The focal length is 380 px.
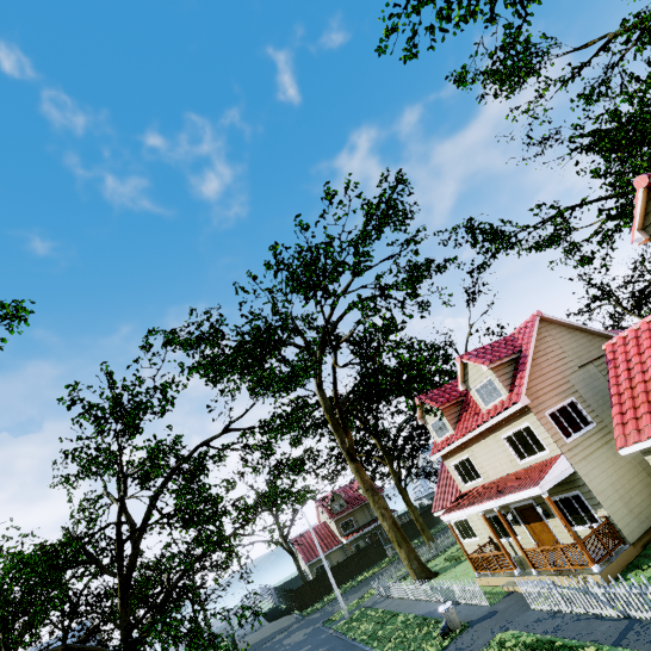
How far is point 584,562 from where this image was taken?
1332 cm

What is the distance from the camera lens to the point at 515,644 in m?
12.3

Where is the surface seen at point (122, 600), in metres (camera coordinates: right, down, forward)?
(-6.82, 9.26, 12.83)

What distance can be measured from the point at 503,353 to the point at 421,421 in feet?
23.5

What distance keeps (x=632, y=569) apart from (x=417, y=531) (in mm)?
38324

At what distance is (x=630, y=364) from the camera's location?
47.6ft

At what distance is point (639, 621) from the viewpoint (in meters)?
10.2

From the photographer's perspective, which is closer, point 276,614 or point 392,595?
point 392,595

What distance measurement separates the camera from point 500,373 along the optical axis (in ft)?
56.2

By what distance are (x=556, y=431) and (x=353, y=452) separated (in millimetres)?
16520

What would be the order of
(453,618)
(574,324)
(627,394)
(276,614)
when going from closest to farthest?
(627,394) → (453,618) → (574,324) → (276,614)

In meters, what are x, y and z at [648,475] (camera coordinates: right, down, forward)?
(13.08, 6.09, 15.27)

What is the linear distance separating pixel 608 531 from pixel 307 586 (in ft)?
121

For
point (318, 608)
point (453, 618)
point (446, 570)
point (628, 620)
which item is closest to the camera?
point (628, 620)

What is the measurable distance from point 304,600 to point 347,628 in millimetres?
18757

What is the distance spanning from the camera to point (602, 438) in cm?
1581

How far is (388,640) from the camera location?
19.0 m

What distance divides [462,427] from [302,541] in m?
40.0

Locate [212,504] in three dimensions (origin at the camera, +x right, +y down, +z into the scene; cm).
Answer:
(-406, 652, 1380)

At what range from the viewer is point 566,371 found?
687 inches

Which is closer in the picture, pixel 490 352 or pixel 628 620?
pixel 628 620

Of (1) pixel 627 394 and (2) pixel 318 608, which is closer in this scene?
(1) pixel 627 394

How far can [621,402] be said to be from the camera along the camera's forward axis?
14104mm
